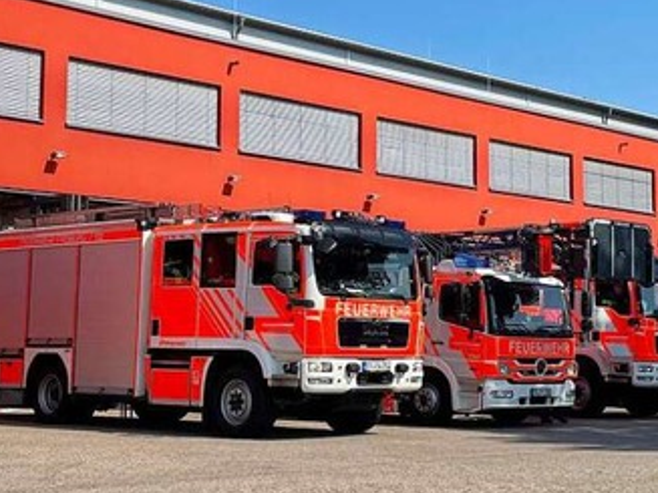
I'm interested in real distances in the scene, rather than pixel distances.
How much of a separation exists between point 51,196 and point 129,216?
29.8 ft

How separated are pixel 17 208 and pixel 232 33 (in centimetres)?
1120

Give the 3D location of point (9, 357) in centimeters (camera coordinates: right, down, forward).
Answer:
(-526, 182, 2162)

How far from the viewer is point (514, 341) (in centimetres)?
2048

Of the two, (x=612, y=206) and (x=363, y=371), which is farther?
(x=612, y=206)

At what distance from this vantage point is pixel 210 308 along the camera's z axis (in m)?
18.1

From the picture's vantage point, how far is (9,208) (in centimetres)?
2974

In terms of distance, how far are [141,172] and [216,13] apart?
30.6 feet

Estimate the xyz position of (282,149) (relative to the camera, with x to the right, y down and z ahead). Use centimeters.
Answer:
(-118, -245, 3311)

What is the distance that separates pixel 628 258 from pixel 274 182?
11163 millimetres

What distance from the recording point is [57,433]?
18.5 metres

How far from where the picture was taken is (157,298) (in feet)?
62.2

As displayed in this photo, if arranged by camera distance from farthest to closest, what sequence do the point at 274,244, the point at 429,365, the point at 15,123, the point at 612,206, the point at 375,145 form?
the point at 612,206 → the point at 375,145 → the point at 15,123 → the point at 429,365 → the point at 274,244

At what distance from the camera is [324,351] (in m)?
17.1

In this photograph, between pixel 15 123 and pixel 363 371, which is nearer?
pixel 363 371

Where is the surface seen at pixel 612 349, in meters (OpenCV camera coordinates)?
(5.27, 1.90, 24.24)

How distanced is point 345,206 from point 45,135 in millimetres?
9238

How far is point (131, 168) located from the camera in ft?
98.4

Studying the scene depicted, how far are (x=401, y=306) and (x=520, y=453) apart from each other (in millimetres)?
3435

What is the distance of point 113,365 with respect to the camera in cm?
1958

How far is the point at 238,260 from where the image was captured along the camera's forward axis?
58.6 feet

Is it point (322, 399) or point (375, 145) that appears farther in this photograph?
point (375, 145)

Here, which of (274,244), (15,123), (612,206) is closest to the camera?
(274,244)
